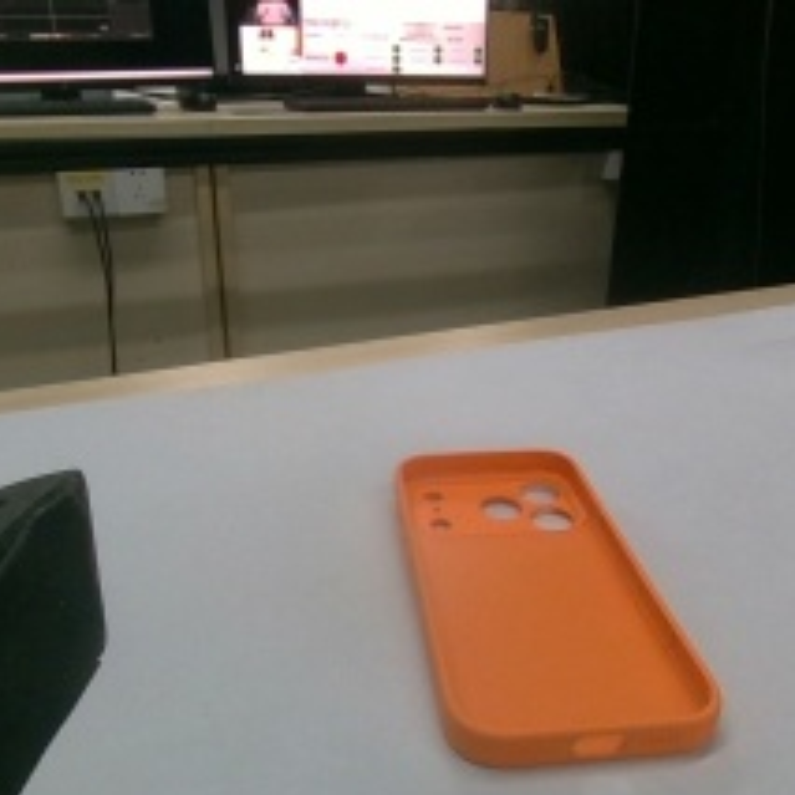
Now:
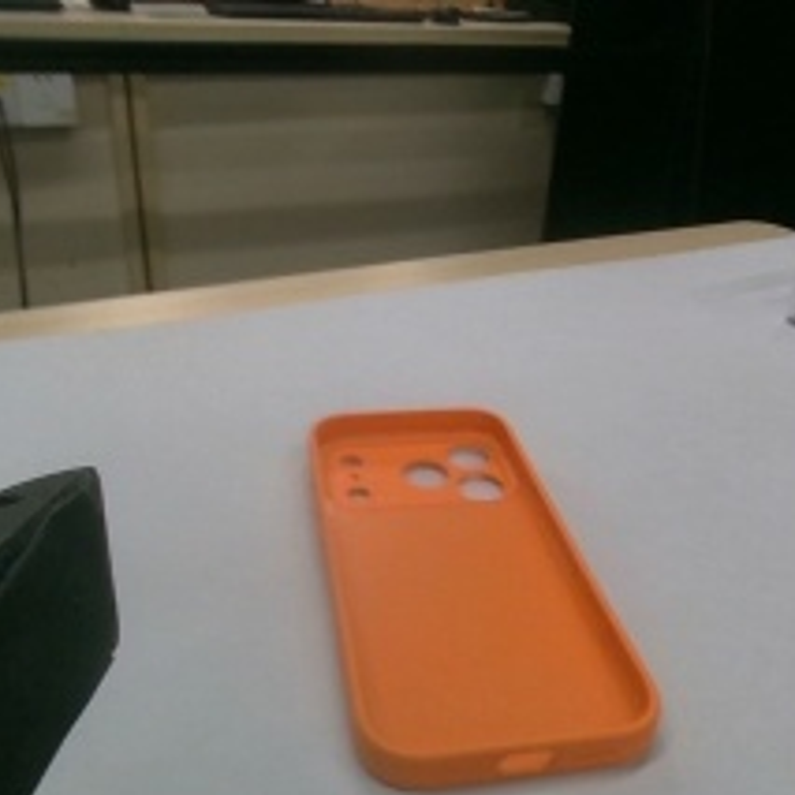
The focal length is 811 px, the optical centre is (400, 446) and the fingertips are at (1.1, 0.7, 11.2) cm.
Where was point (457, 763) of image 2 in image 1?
[536, 743]
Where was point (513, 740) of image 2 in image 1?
[586, 725]
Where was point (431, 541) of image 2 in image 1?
[508, 564]
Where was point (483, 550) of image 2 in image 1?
[556, 571]
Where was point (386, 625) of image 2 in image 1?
[469, 632]
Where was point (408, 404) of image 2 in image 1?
[483, 449]
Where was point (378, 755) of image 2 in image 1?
[465, 735]
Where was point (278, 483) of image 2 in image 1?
[365, 515]
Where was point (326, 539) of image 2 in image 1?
[413, 561]
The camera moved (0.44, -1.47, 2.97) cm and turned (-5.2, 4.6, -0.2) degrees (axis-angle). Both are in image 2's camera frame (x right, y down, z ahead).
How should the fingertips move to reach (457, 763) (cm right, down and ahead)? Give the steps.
Same point in image 1: (536, 743)
Lens distortion: small
Corrected for the turn = (536, 743) rotated by (5.2, -4.6, 0.2) degrees = (466, 660)
Shift in y = 660 - 763 = -103 px
Pixels from centre = 660 - 446 = 214 px
Depth = (focal length * move down - pixels from centre * move ahead) / shift = (811 * (-1.47) - 214 * 2.97) / (-103) = (-1192.17 - 635.58) / (-103) = -1827.75 / (-103) = 17.7 cm
Right of the camera = (x - centre x) * depth / focal length = (457 - 400) * 17.7 / 811 = 1.2 cm
Down from the camera = (y - centre y) * depth / focal length = (763 - 446) * 17.7 / 811 = 6.9 cm
Offset = (right, down, depth) - fingertips = (1.2, 6.9, 17.7) - (1.1, 0.7, 11.2) = (0.1, 6.2, 6.5) cm
Between the fingers? no
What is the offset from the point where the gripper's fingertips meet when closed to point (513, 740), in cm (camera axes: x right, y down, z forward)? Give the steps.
Same point in image 1: (586, 725)
Lens distortion: small
Corrected for the turn = (586, 725) rotated by (5.2, -4.6, 0.2) degrees = (514, 642)
Shift in y = 642 - 740 = -98 px
Pixels from centre = 642 - 446 = 196 px
Depth = (focal length * move down - pixels from centre * move ahead) / shift = (811 * (-1.47) - 196 * 2.97) / (-98) = (-1192.17 - 582.12) / (-98) = -1774.29 / (-98) = 18.1 cm
Right of the camera = (x - centre x) * depth / focal length = (513 - 400) * 18.1 / 811 = 2.5 cm
Down from the camera = (y - centre y) * depth / focal length = (740 - 446) * 18.1 / 811 = 6.6 cm
Offset = (right, down, depth) - fingertips = (2.5, 6.6, 18.1) - (1.1, 0.7, 11.2) = (1.4, 5.9, 6.9) cm
Between the fingers? no
